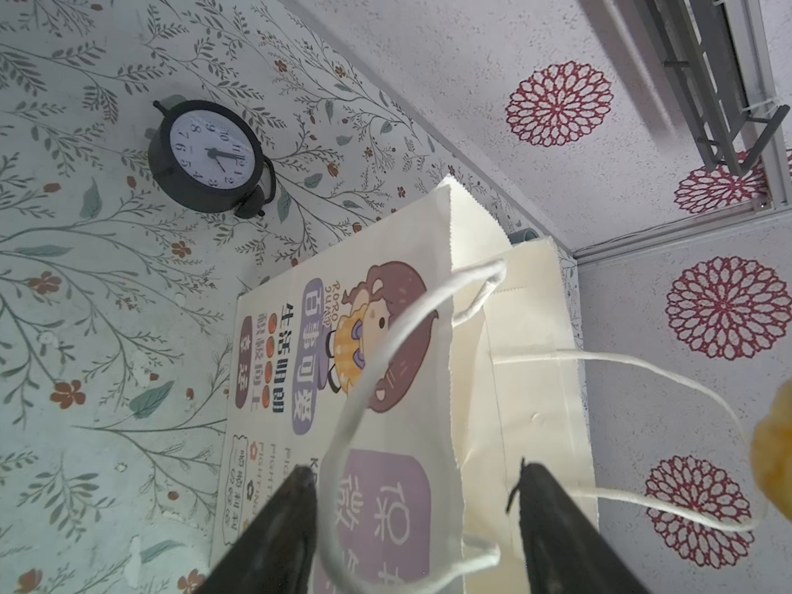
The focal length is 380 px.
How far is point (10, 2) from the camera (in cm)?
29.0
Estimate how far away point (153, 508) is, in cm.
28.5
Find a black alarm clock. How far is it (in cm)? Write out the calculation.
Position in the image: (212, 168)
Opposite edges: (206, 212), (219, 104)
Size in pixels = sqrt((219 - 206)^2 + (212 - 104)^2) = 109 px
Physical size: about 9.5 cm
Distance from the camera = focal length * physical size / size in pixels = 380 * 9.5 / 109 = 33.1 cm
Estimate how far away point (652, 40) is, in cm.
41.7
